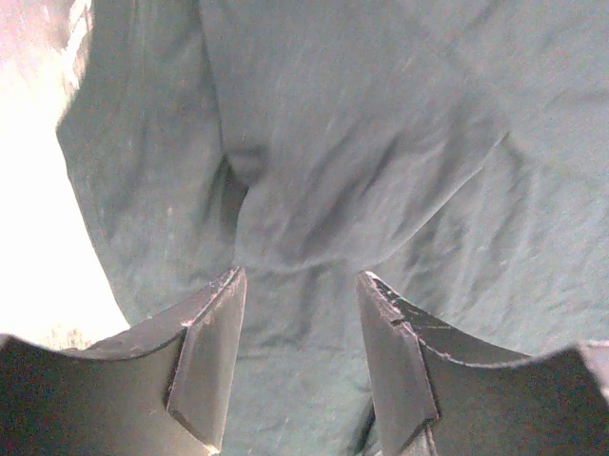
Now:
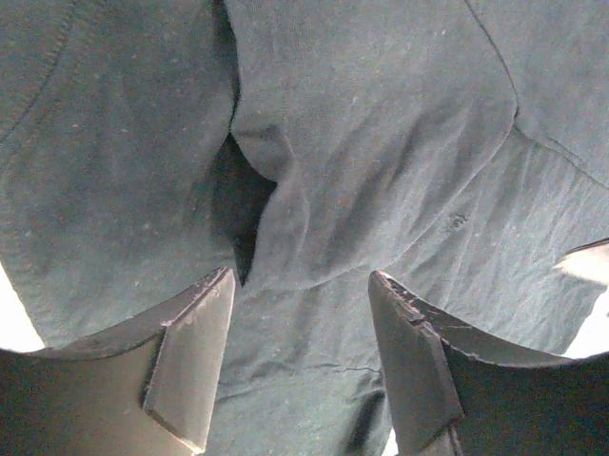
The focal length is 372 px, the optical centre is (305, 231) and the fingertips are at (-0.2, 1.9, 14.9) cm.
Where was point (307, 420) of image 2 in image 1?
[320, 398]
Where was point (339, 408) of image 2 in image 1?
[352, 395]
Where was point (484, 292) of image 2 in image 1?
[498, 309]
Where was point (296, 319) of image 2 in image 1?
[300, 300]
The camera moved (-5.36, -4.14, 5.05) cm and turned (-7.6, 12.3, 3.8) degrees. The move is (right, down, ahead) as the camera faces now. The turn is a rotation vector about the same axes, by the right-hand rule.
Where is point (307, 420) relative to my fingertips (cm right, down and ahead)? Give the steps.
Match in image 1: (320, 398)
Lens distortion: small
With the camera's turn undone = (320, 398) rotated by (7.6, -12.3, -3.8) degrees = (250, 344)
Disparity in y = 344 - 420 = -76 px
Pixels from centre = 344 - 231 = 113 px
Depth = (focal length * move down - pixels from centre * move ahead) / disparity = (372 * (-4.14) - 113 * 5.05) / (-76) = (-1540.08 - 570.65) / (-76) = -2110.73 / (-76) = 27.8 cm
Right of the camera ≈ 0.1 cm
Down from the camera ≈ 14.3 cm
Offset = (right, down, depth) - fingertips = (0.1, 14.3, 27.8) - (-0.2, 1.9, 14.9) = (0.3, 12.4, 12.9) cm
Between the fingers? no
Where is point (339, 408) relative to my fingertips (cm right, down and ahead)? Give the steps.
Match in image 1: (352, 395)
Lens distortion: small
With the camera's turn undone = (352, 395) rotated by (7.6, -12.3, -3.8) degrees = (280, 337)
Disparity in y = 337 - 408 = -71 px
Pixels from centre = 337 - 231 = 106 px
Depth = (focal length * move down - pixels from centre * move ahead) / disparity = (372 * (-4.14) - 106 * 5.05) / (-71) = (-1540.08 - 535.3) / (-71) = -2075.38 / (-71) = 29.2 cm
Right of the camera ≈ 2.6 cm
Down from the camera ≈ 14.1 cm
Offset = (right, down, depth) - fingertips = (2.6, 14.1, 29.2) - (-0.2, 1.9, 14.9) = (2.8, 12.2, 14.3) cm
Between the fingers? no
